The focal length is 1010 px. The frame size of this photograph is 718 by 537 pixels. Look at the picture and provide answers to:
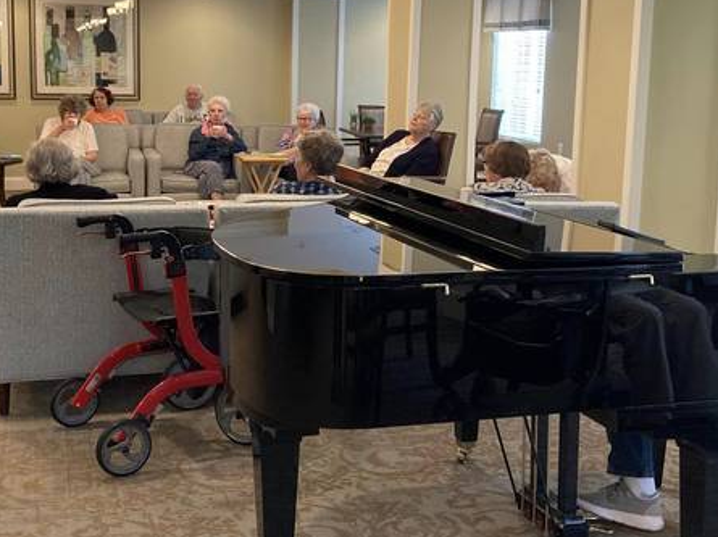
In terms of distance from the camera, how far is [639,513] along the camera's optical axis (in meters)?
3.31

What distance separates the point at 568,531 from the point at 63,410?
6.41 ft

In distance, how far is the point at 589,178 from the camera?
17.6 feet

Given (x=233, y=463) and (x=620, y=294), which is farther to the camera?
(x=233, y=463)

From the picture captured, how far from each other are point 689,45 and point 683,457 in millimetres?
2965

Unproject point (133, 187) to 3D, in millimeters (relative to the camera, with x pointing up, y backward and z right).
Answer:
(676, -8326, -1900)

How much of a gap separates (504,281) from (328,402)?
493 mm

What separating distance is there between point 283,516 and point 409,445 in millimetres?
1414

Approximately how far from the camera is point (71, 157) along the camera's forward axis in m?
4.77

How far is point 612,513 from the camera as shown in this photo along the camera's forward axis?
3.32 metres

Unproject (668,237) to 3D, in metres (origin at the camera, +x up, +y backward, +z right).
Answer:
(0.16, -5.23, 1.56)

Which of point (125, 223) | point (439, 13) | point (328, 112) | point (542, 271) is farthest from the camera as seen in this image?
point (328, 112)

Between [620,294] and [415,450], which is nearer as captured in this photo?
[620,294]

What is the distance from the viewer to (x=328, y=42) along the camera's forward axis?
11.6 meters

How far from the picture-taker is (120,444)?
3.52m

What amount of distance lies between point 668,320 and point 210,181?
6.16 metres

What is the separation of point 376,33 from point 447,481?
10.5 meters

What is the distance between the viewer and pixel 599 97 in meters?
5.22

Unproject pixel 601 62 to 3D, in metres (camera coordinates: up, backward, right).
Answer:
(1.06, -5.19, 1.23)

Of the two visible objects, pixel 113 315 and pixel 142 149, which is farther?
pixel 142 149

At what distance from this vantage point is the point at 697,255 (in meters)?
2.68

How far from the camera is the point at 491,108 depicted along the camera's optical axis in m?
13.5

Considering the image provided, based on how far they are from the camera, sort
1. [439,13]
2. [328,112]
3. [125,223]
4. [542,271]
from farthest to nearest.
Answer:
[328,112] > [439,13] > [125,223] > [542,271]
